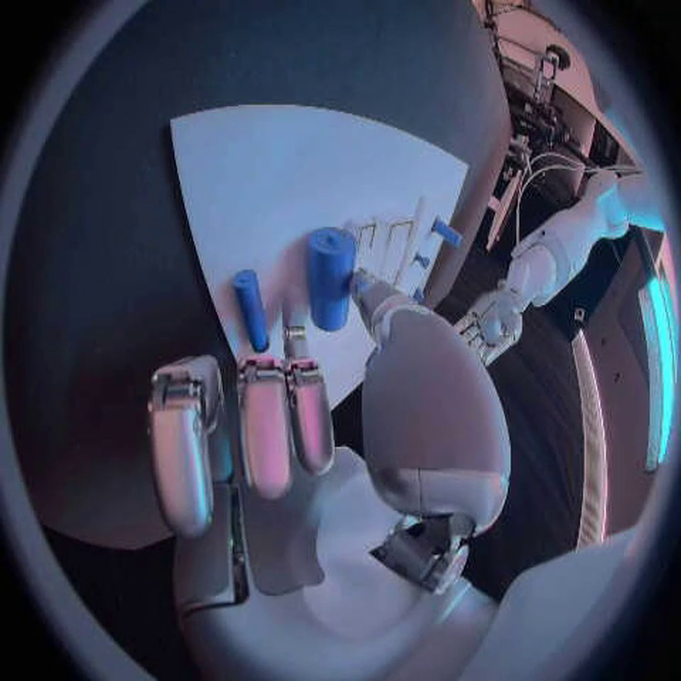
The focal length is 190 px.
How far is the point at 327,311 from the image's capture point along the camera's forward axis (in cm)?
14.7

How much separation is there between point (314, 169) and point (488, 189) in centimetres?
65.2

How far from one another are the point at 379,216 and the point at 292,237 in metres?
0.093

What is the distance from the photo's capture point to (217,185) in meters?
0.070

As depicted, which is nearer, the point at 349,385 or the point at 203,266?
the point at 203,266

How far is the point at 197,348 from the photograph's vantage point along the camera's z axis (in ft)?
0.360

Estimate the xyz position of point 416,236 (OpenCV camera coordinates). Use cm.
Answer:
(10.7, -11.0, 22.7)

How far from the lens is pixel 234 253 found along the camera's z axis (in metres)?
0.096

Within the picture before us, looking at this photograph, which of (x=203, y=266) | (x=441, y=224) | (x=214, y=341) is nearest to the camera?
(x=203, y=266)

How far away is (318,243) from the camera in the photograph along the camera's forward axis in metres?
0.120

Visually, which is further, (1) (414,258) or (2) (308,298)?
(1) (414,258)

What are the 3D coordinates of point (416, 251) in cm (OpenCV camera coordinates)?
(11.6, -10.1, 25.1)

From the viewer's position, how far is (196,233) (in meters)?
0.074

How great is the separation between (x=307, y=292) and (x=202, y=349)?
90 millimetres

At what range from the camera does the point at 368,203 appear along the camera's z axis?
0.147m

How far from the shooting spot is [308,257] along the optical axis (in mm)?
127

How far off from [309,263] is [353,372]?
0.846 ft

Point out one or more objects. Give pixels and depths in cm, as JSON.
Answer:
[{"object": "thick blue cylinder", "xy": [329, 277], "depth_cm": 12.8}, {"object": "thin blue cylinder", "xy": [250, 307], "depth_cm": 10.5}]
